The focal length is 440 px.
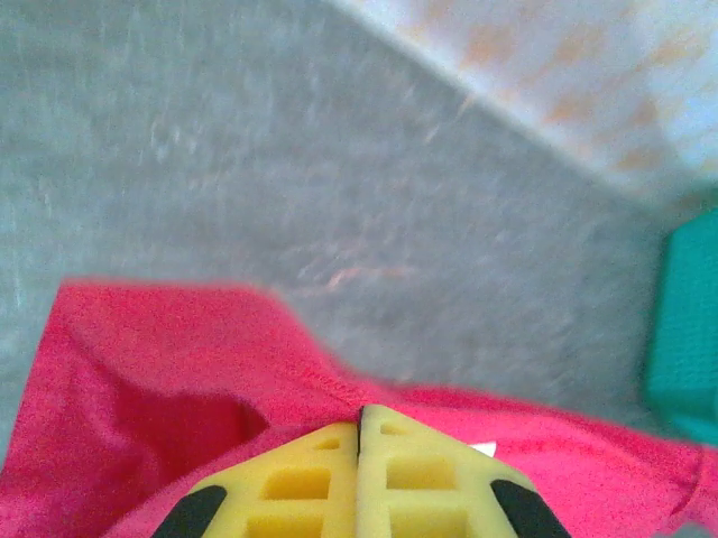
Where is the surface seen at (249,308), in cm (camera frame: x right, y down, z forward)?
(-8.2, 3.0, 34.7)

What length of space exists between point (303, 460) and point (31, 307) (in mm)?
297

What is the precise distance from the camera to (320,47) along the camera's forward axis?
0.428m

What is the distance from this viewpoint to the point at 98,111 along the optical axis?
1.069 ft

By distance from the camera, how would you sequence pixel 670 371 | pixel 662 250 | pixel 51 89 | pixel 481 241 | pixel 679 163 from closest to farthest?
1. pixel 51 89
2. pixel 481 241
3. pixel 670 371
4. pixel 679 163
5. pixel 662 250

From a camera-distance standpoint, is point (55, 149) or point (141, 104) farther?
point (141, 104)

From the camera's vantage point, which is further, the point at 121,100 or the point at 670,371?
the point at 670,371

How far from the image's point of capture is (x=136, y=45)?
0.346 metres

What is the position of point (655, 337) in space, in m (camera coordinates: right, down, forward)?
(0.409, 0.092, 0.591)

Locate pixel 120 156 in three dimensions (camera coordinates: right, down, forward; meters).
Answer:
(-0.175, -0.085, 0.328)

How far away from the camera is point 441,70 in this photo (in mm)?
501

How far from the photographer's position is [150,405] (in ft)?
0.984

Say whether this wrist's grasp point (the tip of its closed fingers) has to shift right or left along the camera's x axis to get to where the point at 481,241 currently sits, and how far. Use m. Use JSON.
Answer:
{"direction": "right", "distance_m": 0.140}

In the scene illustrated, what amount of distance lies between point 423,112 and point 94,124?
31.5cm

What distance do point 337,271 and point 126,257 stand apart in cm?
17.0

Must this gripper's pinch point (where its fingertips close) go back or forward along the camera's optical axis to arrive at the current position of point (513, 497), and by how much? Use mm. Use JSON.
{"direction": "back", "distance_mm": 33}

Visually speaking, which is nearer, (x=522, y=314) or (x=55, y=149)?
(x=55, y=149)

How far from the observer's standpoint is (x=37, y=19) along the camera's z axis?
1.041 feet

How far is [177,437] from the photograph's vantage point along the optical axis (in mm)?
300

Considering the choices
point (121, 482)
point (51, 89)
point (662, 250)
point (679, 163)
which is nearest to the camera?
point (121, 482)

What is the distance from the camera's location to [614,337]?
1.865 feet

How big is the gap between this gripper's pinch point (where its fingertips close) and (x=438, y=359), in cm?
35.3

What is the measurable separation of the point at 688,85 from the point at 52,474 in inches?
26.75

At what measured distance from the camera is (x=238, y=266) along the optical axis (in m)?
0.356

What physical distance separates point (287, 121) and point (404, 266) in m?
0.174

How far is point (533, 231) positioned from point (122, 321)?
44.5 centimetres

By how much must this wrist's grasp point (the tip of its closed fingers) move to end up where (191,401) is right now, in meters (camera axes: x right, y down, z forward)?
(-0.112, 0.055, 0.207)
